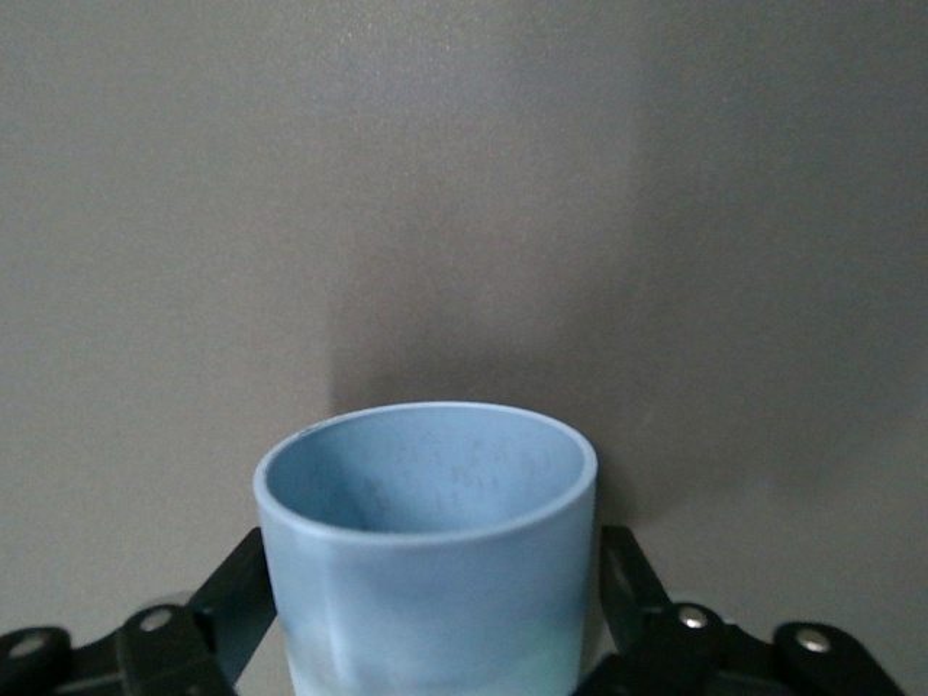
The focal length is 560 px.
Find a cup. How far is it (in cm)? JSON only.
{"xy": [442, 569], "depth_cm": 10.6}
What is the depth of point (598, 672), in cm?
8.5
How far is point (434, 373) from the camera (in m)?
0.17
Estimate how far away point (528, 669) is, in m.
0.12
